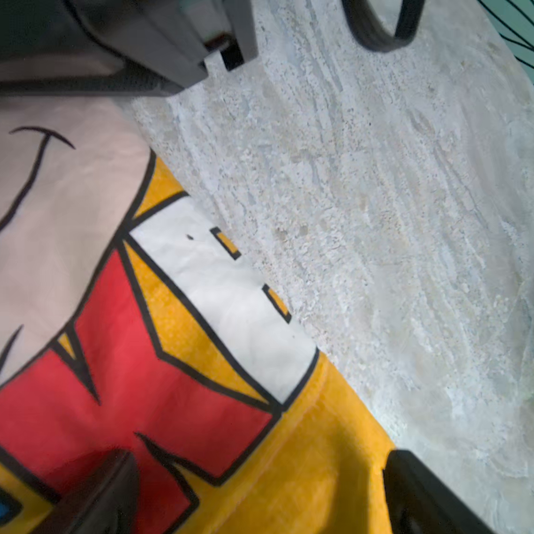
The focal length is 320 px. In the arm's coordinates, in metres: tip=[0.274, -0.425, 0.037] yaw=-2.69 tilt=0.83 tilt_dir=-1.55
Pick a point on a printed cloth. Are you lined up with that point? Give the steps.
Printed cloth: at (155, 342)
Spot straight below the gripper: (251, 455)
Error right in the image ~ -0.032 m
Error up in the image ~ 0.033 m
Image right, in the arm's axes = (cos(yaw), sin(yaw)) = (cos(-2.69), sin(-2.69)) = (-0.900, -0.436)
Image up, in the arm's axes = (-sin(yaw), cos(yaw)) = (0.436, -0.900)
Move = error right * image right + error up * image up = -0.032 * (-0.900, -0.436) + 0.033 * (0.436, -0.900) = (0.043, -0.016) m
New position = tip + move = (0.274, -0.425) + (0.043, -0.016) = (0.317, -0.441) m
Distance to move = sqrt(0.043**2 + (-0.016)**2) = 0.046 m
Lined up (within 0.02 m)? 0.046 >= 0.02, so no
